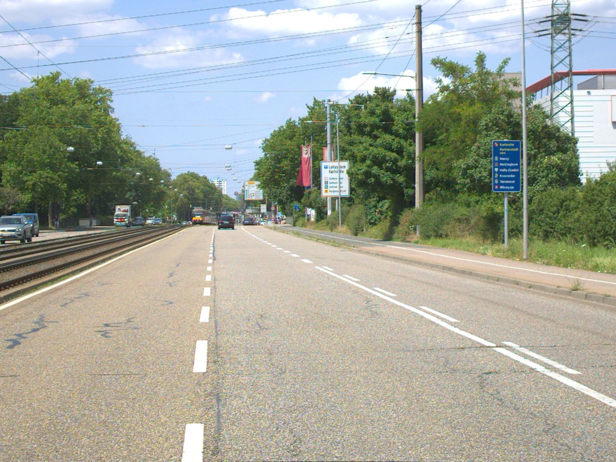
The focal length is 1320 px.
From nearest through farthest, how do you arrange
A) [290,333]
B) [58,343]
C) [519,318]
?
[58,343] < [290,333] < [519,318]

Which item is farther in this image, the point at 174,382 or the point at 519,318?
the point at 519,318

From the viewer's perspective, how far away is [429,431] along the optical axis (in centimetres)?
928

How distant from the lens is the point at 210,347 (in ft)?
48.8

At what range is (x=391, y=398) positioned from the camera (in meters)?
10.9

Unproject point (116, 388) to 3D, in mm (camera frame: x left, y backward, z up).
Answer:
(1673, -11515, -1363)

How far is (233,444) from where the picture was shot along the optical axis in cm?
886

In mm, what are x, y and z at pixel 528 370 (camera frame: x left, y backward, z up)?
(-2130, -12722, -1335)

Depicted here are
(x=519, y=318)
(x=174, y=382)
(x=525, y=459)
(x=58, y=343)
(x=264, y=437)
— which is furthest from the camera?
(x=519, y=318)

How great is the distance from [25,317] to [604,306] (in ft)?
29.9

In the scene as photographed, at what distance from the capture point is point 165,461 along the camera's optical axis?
26.6ft

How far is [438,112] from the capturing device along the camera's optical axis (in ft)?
204

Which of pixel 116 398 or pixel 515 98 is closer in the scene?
pixel 116 398

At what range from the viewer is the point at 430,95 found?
212 feet

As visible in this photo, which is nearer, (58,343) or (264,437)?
(264,437)

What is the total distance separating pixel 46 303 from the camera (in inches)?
877

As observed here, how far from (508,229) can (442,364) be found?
126 ft

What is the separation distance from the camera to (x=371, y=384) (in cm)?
1174

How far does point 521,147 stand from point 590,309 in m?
26.8

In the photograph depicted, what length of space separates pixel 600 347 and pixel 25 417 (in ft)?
23.8

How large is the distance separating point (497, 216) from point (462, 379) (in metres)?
42.3

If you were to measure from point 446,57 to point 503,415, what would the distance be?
178ft

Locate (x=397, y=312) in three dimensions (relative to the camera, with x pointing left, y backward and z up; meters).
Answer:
(-1.36, -20.11, -1.23)
